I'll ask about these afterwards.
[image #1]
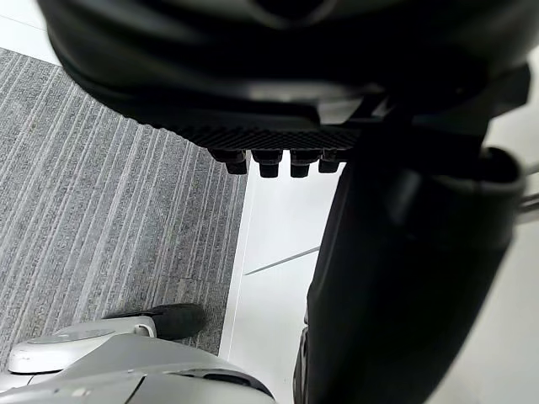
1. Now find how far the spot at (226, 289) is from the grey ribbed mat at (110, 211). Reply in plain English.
Between the grey ribbed mat at (110, 211) and the spot at (226, 289), the distance is 32.2 centimetres.
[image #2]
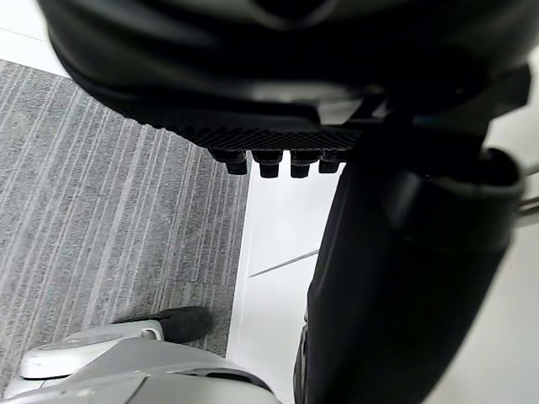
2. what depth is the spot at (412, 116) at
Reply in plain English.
The camera is separated from the spot at (412, 116) by 5.2 centimetres.
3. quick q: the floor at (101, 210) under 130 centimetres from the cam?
yes
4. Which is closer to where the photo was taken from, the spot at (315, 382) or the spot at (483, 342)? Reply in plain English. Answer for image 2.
Checking the spot at (315, 382) against the spot at (483, 342), the one with less depth is the spot at (315, 382).
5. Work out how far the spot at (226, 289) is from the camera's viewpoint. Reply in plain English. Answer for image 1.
The image puts the spot at (226, 289) at a depth of 62.4 centimetres.
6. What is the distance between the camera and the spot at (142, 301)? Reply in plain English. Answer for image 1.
The distance between the lens and the spot at (142, 301) is 54.5 centimetres.
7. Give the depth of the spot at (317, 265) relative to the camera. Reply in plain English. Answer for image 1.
The distance between the lens and the spot at (317, 265) is 7.6 centimetres.
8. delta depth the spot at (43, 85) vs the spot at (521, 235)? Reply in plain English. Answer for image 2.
The additional distance from the camera to the spot at (43, 85), beyond the spot at (521, 235), is 47.7 centimetres.
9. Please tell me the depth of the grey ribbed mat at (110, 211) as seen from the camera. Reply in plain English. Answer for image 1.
From the lens, the grey ribbed mat at (110, 211) is about 56.5 centimetres away.
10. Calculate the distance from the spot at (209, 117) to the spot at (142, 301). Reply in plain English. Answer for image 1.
In the real scene, the spot at (209, 117) and the spot at (142, 301) are separated by 60.0 centimetres, point to point.
